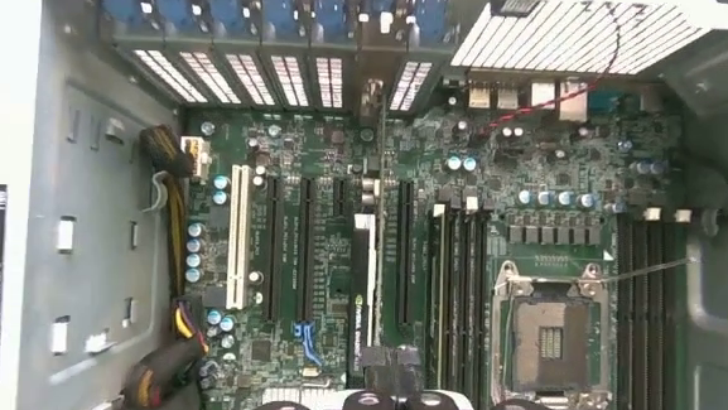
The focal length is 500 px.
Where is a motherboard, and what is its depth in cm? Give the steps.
Position in the image: (444, 236)
Edge pixels: (187, 253), (665, 258)
Size in pixels = √((665 - 187)² + (258 - 253)²) = 478 px
Physical size ≈ 30.5 cm
Distance = focal length · physical size / size in pixels = 500 · 30.5 / 478 = 31.9 cm
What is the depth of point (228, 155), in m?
0.310
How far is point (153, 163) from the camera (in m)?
0.270
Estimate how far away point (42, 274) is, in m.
0.172
